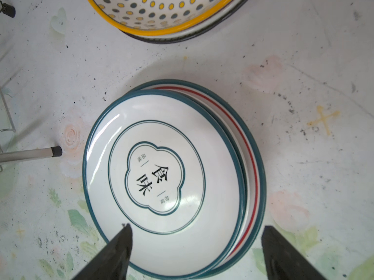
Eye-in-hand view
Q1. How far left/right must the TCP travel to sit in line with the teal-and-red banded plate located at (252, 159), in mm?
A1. 48 right

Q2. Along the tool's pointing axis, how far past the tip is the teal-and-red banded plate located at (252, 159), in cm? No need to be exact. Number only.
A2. 6

